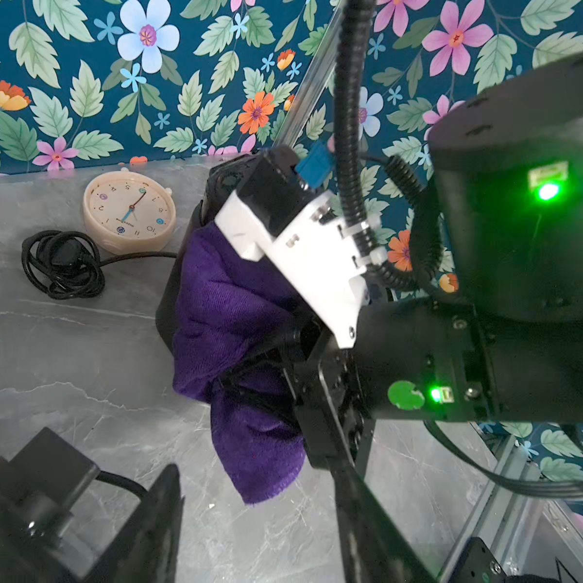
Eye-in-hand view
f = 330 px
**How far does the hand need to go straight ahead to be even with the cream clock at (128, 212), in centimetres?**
approx. 40.5 cm

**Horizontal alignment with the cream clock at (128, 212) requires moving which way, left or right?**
left

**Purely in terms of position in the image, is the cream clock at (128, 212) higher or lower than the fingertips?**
higher

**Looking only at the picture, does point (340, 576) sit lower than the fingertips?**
yes

